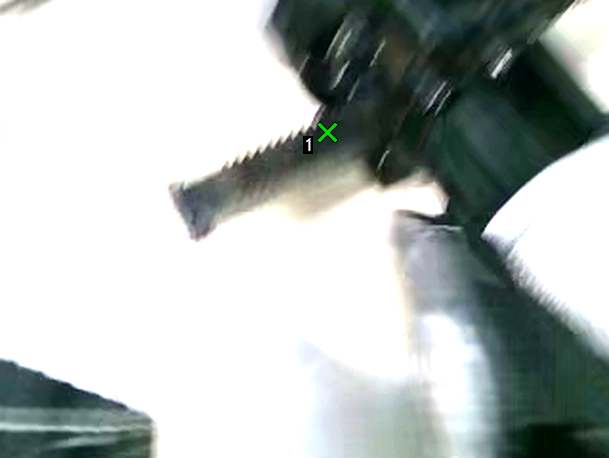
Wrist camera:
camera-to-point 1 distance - 14.9 centimetres
